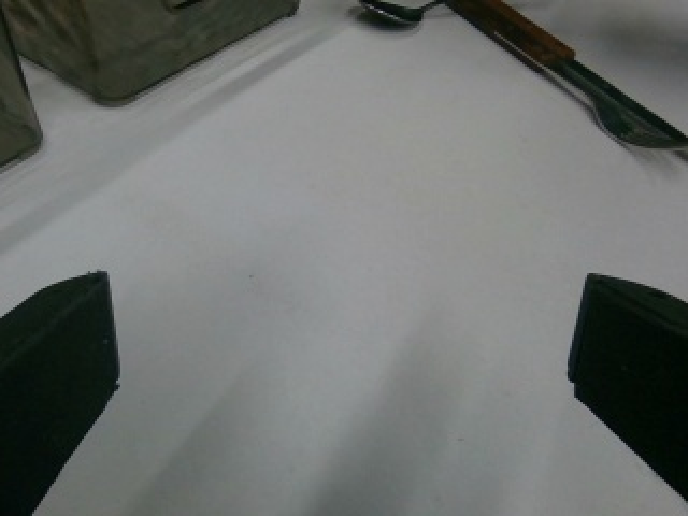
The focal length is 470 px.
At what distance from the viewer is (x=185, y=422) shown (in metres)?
0.121

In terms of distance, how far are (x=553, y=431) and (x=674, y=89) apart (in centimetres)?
27.7

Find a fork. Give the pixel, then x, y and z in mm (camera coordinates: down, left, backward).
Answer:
(641,121), at (-74, -159, -265)

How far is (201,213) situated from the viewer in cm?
16.7

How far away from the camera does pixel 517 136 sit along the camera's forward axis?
0.244 metres

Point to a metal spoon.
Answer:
(394, 9)

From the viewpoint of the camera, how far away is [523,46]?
295 millimetres

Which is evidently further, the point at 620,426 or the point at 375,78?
the point at 375,78

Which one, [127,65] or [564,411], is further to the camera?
[127,65]

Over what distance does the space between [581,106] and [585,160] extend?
53 mm

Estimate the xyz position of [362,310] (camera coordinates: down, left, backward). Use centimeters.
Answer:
(1.8, -0.6, -15.7)

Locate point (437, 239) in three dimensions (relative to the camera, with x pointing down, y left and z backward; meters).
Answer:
(-0.007, -0.036, -0.185)

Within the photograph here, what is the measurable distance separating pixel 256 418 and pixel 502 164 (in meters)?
0.165

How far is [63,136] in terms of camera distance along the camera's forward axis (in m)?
0.175

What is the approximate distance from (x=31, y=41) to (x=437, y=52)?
215 millimetres

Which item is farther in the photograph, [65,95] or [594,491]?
[65,95]

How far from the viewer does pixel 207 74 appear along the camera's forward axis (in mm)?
222

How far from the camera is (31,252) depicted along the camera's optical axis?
141mm

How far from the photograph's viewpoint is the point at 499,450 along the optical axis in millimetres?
137
